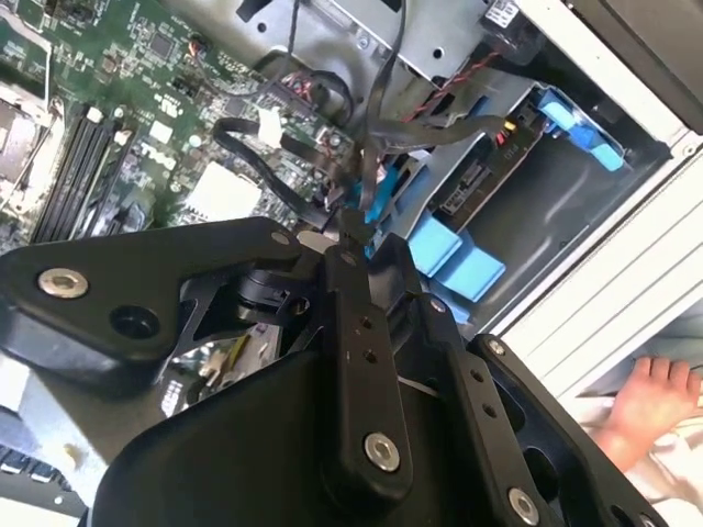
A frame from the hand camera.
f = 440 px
Could you figure out which of the surface at (122, 433) and the surface at (623, 486) is farther away?
surface at (623, 486)
Tell me the distance from the viewpoint to the surface at (332, 299). (Unit: m) No need to be exact.
0.10
The surface at (246, 194) is how far from the camera? (Unit: m) No need to be exact.
0.33
How much larger is the depth of the surface at (648, 379) than that of the surface at (475, 31)? (Unit: m) No need to be exact.
0.42
The surface at (623, 486) from the surface at (515, 209), distance? (Unit: m) No need to be exact.
0.21
Compute the depth of the surface at (515, 209) in camera coordinates. (Unit: m) No need to be exact.
0.27
Using depth, how far is the surface at (332, 299) from the surface at (246, 194)? (Unit: m) No need to be exact.
0.25
How distant is the surface at (475, 31) from the surface at (122, 433)? (Unit: m) No need to be exact.
0.23
